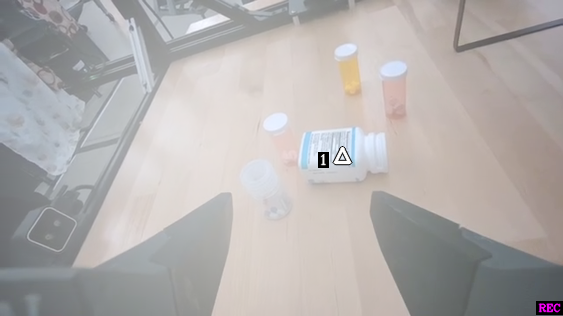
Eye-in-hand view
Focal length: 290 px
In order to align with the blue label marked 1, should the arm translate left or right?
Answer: right
